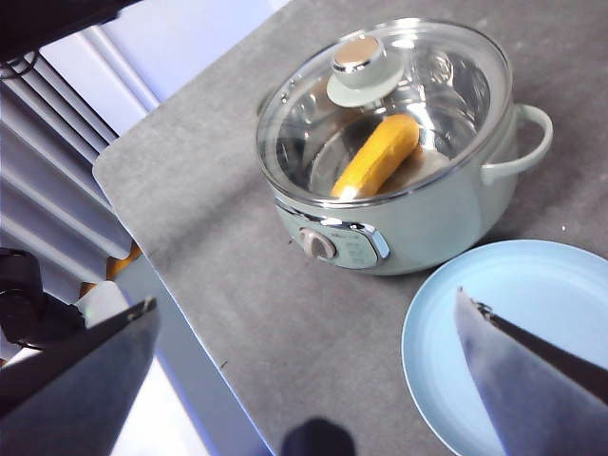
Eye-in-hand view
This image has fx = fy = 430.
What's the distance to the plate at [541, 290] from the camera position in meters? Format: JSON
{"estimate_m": 0.377}

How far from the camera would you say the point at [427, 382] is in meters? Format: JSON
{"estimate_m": 0.089}

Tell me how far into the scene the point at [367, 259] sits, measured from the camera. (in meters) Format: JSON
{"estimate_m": 0.384}

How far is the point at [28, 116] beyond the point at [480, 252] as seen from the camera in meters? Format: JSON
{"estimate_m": 0.936}

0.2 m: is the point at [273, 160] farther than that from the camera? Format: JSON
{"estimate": true}

